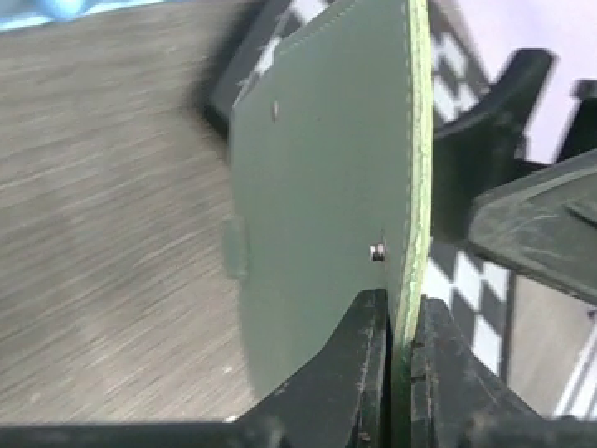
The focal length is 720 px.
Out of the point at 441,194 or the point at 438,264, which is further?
the point at 438,264

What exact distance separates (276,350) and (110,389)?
15.8 centimetres

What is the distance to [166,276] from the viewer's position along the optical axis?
0.357 metres

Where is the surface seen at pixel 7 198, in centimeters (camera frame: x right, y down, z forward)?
(-11.6, -1.0, 31.0)

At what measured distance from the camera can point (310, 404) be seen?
87mm

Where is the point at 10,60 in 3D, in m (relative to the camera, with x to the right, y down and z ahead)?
(-0.123, -0.071, 0.332)

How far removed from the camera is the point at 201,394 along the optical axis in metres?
0.351

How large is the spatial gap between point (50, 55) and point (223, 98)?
86 mm

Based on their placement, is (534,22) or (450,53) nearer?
(450,53)

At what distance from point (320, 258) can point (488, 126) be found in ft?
0.583

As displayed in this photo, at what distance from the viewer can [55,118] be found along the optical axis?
339mm

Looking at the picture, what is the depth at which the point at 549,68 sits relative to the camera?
1.035 ft

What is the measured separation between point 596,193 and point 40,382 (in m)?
0.222

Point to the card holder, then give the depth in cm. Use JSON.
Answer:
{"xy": [327, 186], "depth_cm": 15.0}

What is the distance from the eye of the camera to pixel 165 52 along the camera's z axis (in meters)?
0.402

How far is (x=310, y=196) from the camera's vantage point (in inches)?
6.25

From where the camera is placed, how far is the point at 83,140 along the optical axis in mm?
346

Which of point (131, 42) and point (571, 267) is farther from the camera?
point (131, 42)
